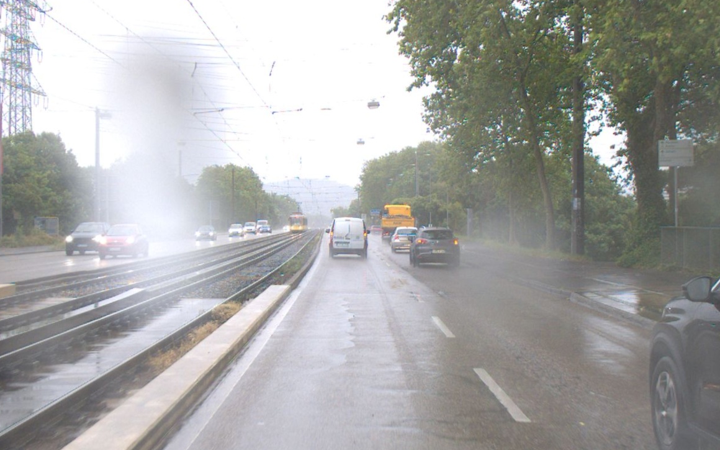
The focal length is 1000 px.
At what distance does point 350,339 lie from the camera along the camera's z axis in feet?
44.9

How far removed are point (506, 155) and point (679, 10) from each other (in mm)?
30603

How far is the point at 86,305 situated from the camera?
67.2 ft

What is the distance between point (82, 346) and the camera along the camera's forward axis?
1411 centimetres

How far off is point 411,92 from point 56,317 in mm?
19571

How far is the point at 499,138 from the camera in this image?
52.4 m

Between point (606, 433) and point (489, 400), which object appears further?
point (489, 400)

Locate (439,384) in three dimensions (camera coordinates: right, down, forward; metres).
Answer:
(0.77, 1.46, 9.60)

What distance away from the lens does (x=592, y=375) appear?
10244mm

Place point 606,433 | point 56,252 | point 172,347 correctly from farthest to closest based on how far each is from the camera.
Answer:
point 56,252
point 172,347
point 606,433

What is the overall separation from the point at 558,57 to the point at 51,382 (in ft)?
132

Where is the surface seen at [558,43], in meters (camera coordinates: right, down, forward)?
(9.08, -7.91, 45.61)

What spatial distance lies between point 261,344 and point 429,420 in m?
4.97

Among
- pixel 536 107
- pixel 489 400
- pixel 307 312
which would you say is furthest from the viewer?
pixel 536 107

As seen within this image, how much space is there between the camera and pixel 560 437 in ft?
24.1

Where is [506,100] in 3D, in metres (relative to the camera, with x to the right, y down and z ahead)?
(6.16, -4.99, 41.91)

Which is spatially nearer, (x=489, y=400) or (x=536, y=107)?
(x=489, y=400)

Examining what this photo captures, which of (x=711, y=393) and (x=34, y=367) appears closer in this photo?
(x=711, y=393)

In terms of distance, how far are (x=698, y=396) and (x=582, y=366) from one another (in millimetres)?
4838

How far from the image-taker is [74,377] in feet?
37.3

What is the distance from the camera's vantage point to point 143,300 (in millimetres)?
22015

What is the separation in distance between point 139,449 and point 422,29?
26135mm

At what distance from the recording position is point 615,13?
23.2 meters
